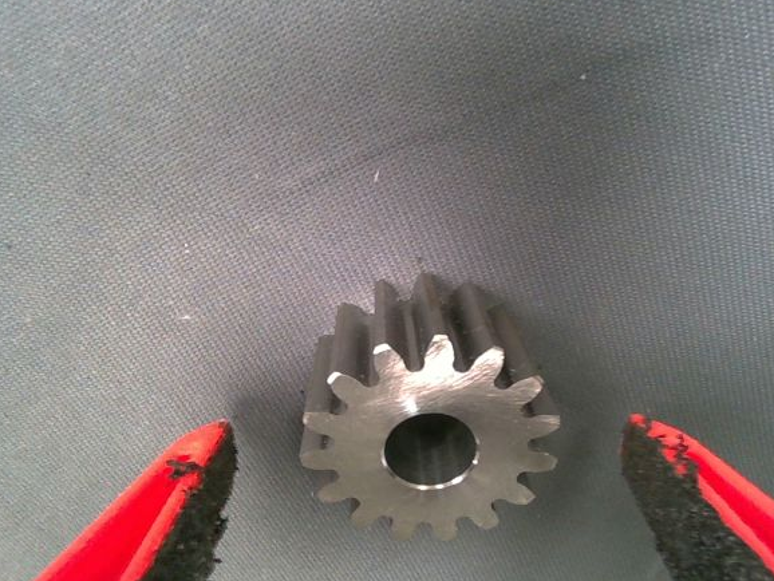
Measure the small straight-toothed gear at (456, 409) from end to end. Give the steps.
Real size ≈ 4.3 cm
Edge pixels: (306, 399), (557, 416)
Size in pixels = √((557 − 306)² + (416 − 399)²) = 252 px
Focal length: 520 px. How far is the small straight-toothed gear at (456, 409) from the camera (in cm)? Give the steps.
Depth = focal length × real size / size in pixels = 520 × 4.3 / 252 = 8.9 cm
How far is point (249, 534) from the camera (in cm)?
12.4
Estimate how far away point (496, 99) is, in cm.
8.6
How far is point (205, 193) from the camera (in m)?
0.091
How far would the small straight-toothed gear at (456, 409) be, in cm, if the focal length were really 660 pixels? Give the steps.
Depth = focal length × real size / size in pixels = 660 × 4.3 / 252 = 11.3 cm
